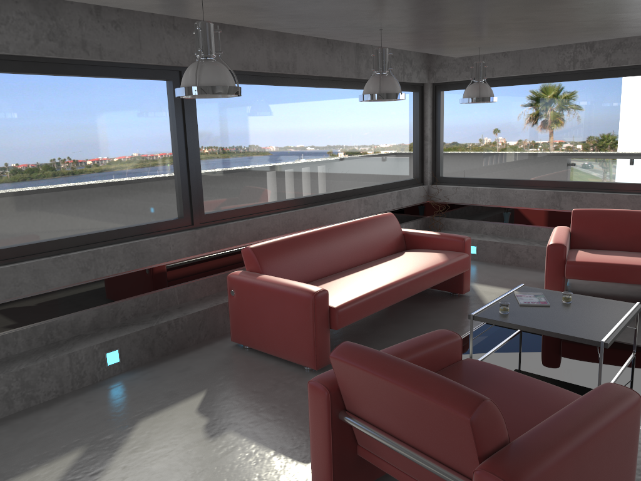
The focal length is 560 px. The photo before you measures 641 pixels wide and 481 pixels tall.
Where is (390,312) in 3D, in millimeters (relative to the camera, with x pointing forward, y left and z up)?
(5669, -719, -738)

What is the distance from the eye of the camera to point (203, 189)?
5460mm

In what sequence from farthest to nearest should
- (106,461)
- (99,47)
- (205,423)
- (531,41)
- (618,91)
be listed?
(618,91) > (531,41) > (99,47) > (205,423) > (106,461)

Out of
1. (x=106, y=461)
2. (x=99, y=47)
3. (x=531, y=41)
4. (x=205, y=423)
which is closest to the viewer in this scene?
(x=106, y=461)

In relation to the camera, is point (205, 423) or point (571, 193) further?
point (571, 193)

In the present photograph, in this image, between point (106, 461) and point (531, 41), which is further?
point (531, 41)

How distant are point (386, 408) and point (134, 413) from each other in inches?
84.7

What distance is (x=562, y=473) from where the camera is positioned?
2.05m

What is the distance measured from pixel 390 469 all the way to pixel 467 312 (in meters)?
3.22

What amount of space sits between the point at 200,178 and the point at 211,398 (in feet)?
7.32

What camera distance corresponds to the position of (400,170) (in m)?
8.06

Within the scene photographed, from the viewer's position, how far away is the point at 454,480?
2.16 meters

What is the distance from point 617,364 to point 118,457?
12.0 feet

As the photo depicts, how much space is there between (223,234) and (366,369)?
133 inches

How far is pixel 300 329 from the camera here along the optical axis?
14.1 feet

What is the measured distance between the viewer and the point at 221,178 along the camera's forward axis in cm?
561

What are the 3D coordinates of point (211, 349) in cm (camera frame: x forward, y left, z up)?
(487, 95, -96)

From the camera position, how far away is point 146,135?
16.2ft

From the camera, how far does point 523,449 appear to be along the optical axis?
6.77 feet

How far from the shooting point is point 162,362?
4631 mm

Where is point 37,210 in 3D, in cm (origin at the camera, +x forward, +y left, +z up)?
(429, 219, 23)

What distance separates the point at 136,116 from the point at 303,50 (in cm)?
214

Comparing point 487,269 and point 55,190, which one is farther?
point 487,269
